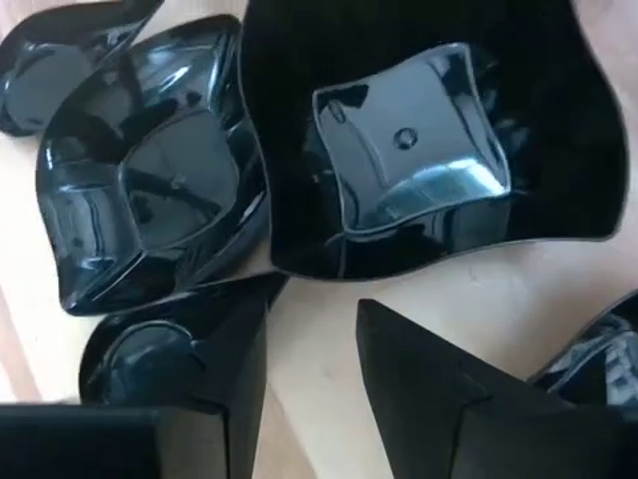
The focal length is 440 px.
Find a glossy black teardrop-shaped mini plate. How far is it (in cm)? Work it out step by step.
Location: (152, 180)
Edges: (129, 49), (167, 293)
Size in pixels = sqrt((167 - 129)^2 + (293 - 49)^2) = 247 px
True size: about 7.9 cm
Depth = focal length * true size / size in pixels = 440 * 7.9 / 247 = 14.1 cm
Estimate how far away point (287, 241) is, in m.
0.116
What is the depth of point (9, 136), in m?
0.191
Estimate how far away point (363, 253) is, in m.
0.121
